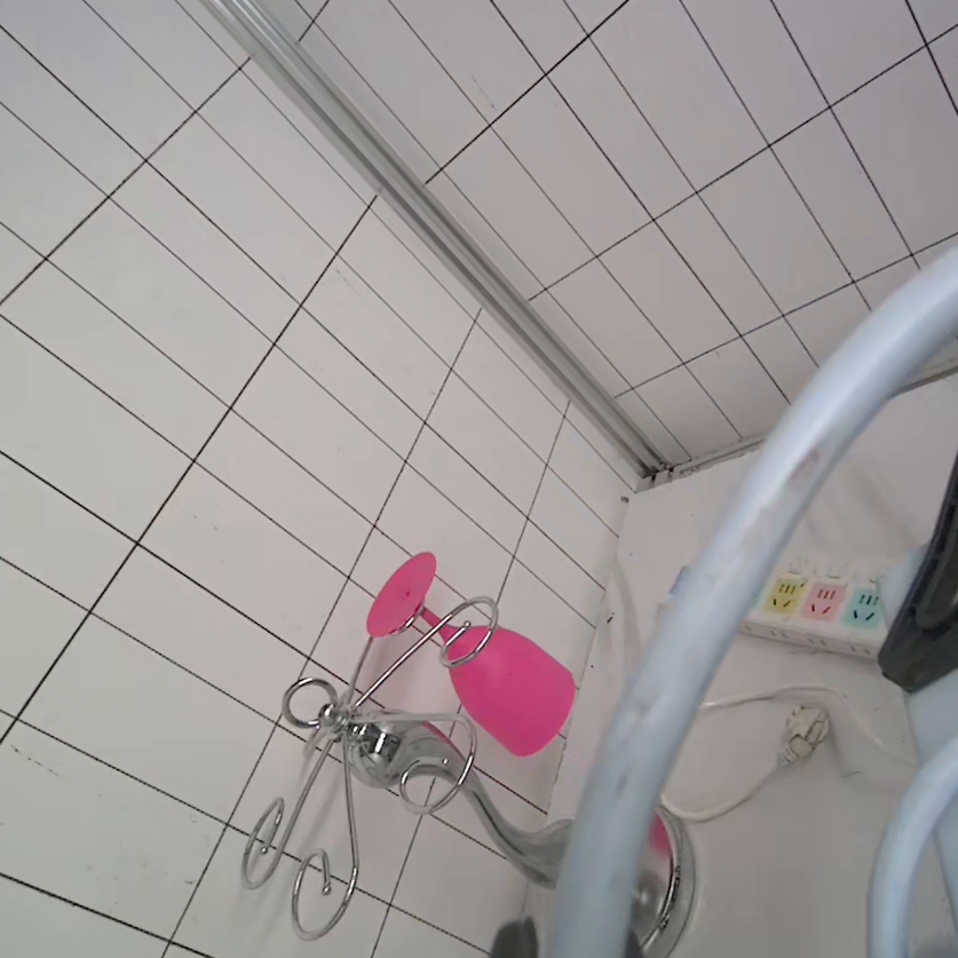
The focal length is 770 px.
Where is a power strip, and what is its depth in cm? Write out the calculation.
Location: (821, 608)
Opposite edges: (809, 647), (828, 556)
Size in pixels = √((828 − 809)² + (647 − 556)²) = 93 px
Actual size ≈ 7.6 cm
Distance from the camera = focal length × actual size ÷ size in pixels = 770 × 7.6 ÷ 93 = 62.9 cm
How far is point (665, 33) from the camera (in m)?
0.640
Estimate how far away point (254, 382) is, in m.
0.665
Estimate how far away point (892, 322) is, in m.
0.073
